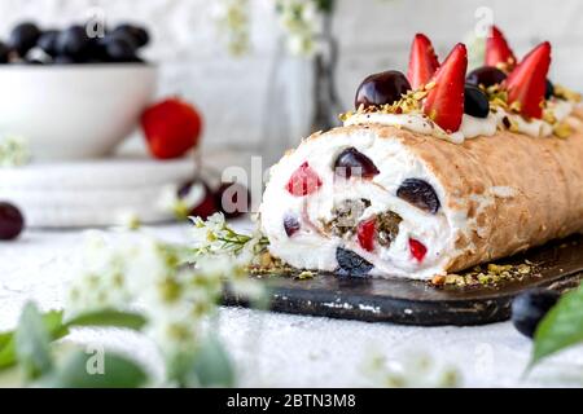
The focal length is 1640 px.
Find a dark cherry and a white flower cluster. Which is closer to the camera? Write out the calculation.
Dark cherry: at (382, 88), depth ≈ 65.1 cm
White flower cluster: at (163, 280), depth ≈ 47.9 cm
Depths: 47.9 < 65.1
Answer: white flower cluster
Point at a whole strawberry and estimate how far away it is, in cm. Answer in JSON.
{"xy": [171, 128], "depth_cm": 88.5}
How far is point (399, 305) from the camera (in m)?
0.587
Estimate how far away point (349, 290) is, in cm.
60.7
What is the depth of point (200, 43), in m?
1.062
